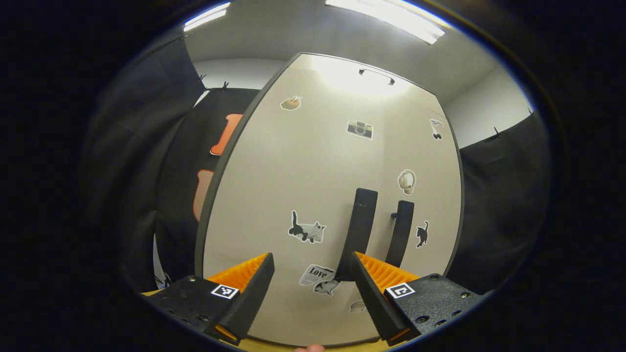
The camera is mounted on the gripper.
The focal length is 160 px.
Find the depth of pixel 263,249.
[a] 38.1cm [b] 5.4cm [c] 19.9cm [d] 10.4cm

c

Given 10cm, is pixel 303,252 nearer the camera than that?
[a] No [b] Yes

a

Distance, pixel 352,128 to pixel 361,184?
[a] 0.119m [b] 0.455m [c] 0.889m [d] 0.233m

a

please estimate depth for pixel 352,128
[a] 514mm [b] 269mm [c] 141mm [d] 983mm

b

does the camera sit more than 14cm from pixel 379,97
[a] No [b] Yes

b

